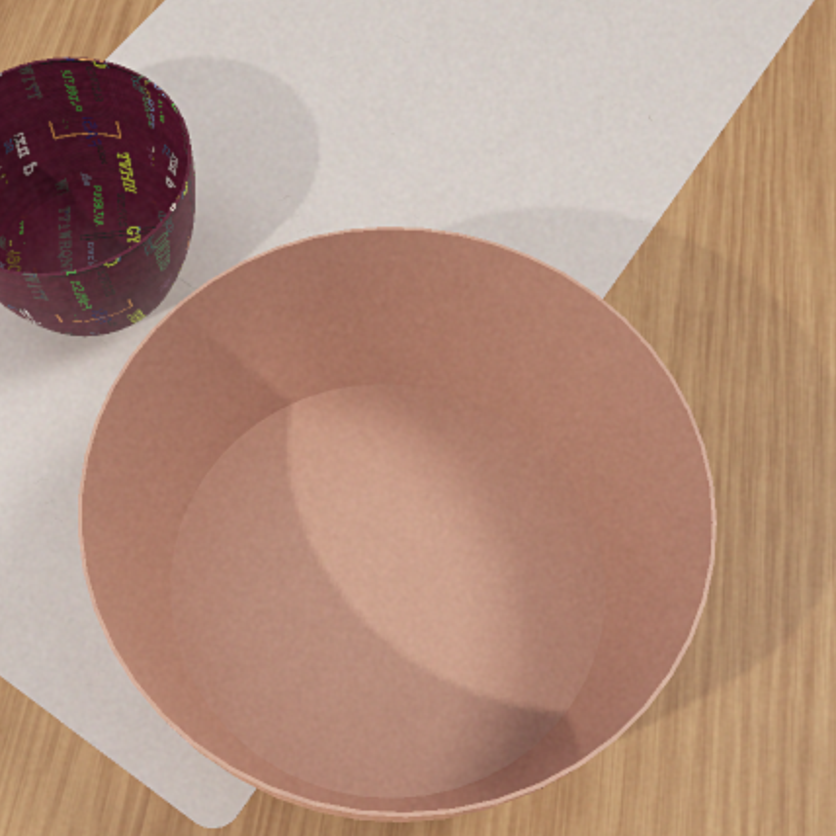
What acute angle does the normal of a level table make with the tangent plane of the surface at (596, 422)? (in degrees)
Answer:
Around 13°.
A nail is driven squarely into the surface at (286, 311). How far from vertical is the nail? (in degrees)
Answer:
Around 82°.
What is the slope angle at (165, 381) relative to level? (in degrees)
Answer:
Around 83°.
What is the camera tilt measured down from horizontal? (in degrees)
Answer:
Around 63°.
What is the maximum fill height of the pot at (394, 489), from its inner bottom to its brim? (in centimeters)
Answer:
Around 8.7 centimeters.
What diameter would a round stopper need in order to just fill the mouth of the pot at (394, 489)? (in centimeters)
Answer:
Around 20.2 centimeters.
